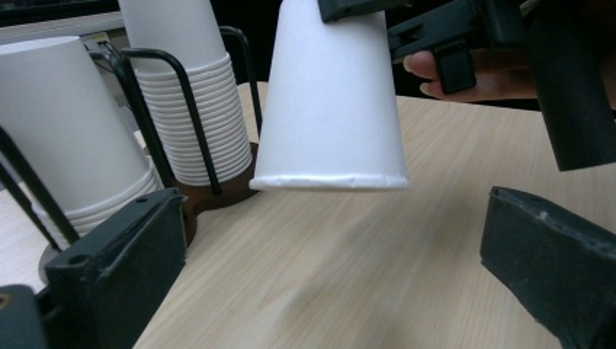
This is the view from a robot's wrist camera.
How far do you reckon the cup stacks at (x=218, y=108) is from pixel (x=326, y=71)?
5.8 in
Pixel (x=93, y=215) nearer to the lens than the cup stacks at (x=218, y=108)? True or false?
true
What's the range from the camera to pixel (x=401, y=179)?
5.1 in
